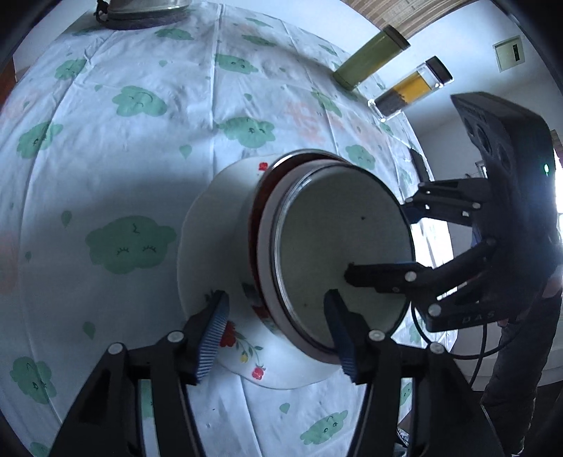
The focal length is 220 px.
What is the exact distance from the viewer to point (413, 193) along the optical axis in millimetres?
380

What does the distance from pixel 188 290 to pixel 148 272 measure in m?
0.053

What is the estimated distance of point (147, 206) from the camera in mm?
142

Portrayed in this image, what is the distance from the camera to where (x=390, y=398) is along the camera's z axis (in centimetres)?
4.4

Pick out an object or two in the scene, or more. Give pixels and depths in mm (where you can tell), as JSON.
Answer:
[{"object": "flowered plate", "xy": [246, 355], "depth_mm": 119}, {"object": "top bowl", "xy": [338, 243], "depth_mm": 144}, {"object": "cloud-print tablecloth", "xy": [134, 148], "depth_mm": 143}, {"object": "green canister", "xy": [369, 62]}, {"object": "white flowered bowl", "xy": [230, 223], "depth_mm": 127}, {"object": "glass spice jar", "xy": [410, 91]}]

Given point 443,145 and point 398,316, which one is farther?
point 443,145

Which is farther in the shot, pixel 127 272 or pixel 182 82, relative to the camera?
pixel 182 82

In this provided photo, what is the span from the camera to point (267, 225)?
0.091 meters

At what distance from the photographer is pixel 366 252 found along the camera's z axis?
0.145 meters

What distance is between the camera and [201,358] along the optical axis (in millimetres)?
69

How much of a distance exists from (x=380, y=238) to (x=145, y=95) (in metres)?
0.256

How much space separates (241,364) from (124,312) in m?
0.090

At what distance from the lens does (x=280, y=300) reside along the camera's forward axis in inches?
3.48

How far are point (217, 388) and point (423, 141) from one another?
3.741 metres

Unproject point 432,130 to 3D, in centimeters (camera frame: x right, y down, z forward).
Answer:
(240.2, -168.3, 230.8)

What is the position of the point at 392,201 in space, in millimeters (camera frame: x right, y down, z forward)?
(81, -27, 132)

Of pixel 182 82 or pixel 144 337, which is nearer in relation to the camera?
pixel 144 337

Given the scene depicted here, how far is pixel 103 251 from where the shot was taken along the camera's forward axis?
11.9 cm
